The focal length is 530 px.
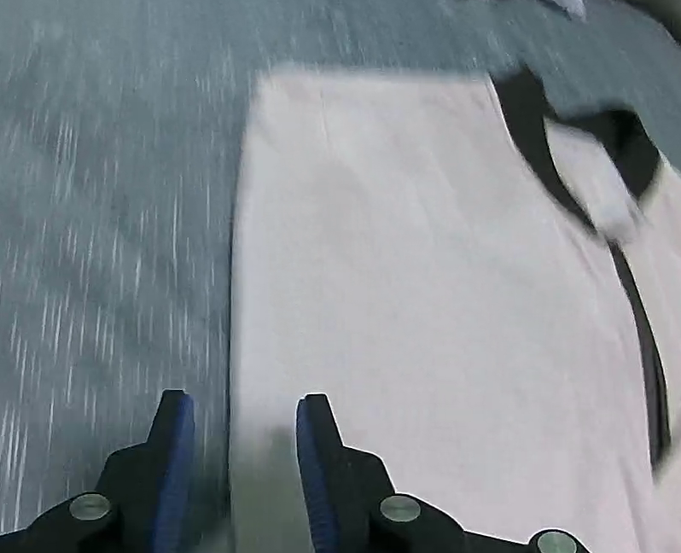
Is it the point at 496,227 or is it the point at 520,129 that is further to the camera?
the point at 520,129

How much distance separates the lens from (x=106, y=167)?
0.739ft

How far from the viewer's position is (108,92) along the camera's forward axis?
0.247m

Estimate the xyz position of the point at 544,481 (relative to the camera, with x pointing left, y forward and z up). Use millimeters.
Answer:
(-94, 215, -89)

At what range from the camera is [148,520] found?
7.5 cm

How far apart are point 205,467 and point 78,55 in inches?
8.92

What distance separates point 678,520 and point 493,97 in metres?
0.285

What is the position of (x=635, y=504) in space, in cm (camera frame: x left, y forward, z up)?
(-15.9, 23.1, -11.5)

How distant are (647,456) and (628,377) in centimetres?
4.7

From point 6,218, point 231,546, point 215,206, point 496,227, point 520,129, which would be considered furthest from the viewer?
point 520,129

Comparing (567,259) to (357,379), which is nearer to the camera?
(357,379)

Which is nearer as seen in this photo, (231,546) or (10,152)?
(231,546)

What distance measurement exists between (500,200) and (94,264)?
8.52 inches

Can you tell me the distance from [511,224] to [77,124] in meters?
0.235

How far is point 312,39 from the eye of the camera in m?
0.329

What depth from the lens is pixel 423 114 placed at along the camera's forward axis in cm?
30.3

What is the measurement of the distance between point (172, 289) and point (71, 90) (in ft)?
0.415

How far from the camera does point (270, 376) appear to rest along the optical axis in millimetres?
196

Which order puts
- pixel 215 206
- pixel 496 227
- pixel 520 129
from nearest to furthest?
pixel 215 206 → pixel 496 227 → pixel 520 129

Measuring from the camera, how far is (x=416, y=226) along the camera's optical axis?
0.843ft

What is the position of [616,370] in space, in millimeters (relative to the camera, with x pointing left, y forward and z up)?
(-157, 269, -51)

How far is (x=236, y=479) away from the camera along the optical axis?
0.573 ft

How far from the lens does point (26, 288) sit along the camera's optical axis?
186 mm
